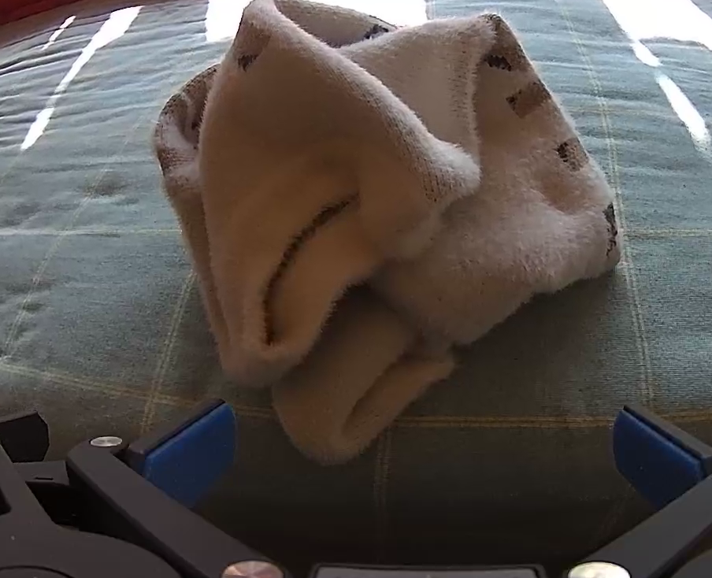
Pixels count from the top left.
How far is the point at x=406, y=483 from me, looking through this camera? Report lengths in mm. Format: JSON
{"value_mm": 332}
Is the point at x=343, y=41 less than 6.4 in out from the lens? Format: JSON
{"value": false}
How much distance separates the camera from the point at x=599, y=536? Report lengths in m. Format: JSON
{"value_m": 0.324}
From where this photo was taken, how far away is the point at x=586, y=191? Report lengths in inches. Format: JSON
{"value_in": 13.3}
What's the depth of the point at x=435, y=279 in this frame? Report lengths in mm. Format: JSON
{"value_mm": 301}
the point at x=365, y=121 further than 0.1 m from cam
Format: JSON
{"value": true}
